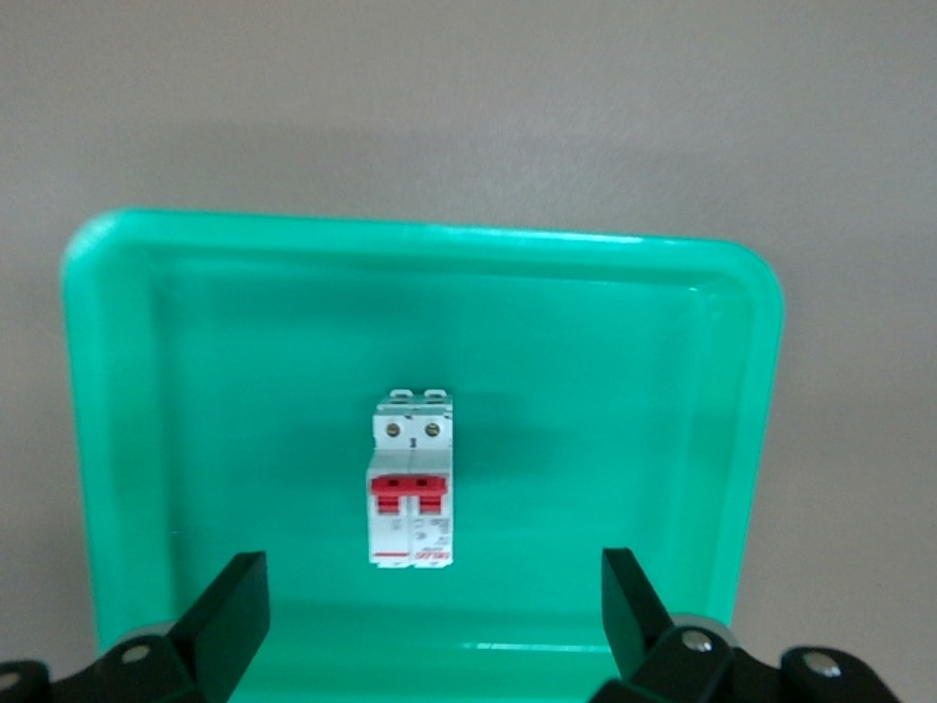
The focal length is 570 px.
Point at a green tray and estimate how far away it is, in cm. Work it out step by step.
Pixel: (239, 343)
Opposite edges: (80, 449), (752, 485)
Size in pixels = sqrt((752 - 80)^2 + (485 - 449)^2) = 673 px
True size ≈ 32.9 cm
Depth = focal length * true size / size in pixels = 570 * 32.9 / 673 = 27.9 cm
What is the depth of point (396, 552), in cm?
24.2
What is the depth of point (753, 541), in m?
0.317
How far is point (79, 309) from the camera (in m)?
0.255
